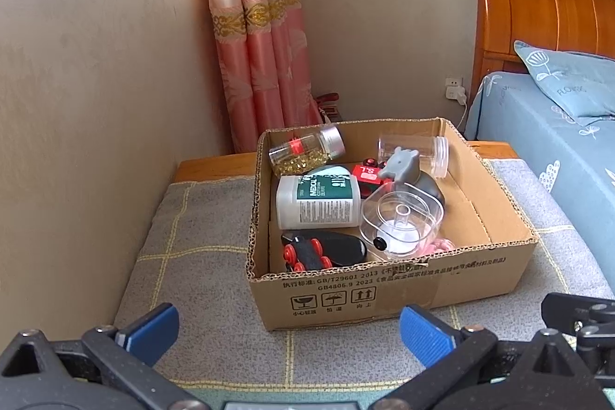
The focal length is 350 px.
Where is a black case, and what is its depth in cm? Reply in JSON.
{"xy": [342, 247], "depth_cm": 33.3}
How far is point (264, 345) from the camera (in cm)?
29.4
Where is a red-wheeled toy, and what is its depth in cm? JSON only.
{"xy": [307, 254], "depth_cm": 32.6}
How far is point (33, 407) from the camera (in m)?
0.049
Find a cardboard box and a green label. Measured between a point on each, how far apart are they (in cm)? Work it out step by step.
Cardboard box: at (391, 289), depth ≈ 26.9 cm
Green label: at (317, 201), depth ≈ 33.6 cm
Difference across the image ≈ 9.3 cm
Depth difference = 33.6 - 26.9 = 6.7 cm
Straight-line distance = √(difference across the image² + depth difference²) = √(9.3² + 6.7²) = 11.5 cm
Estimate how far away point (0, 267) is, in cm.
18.5
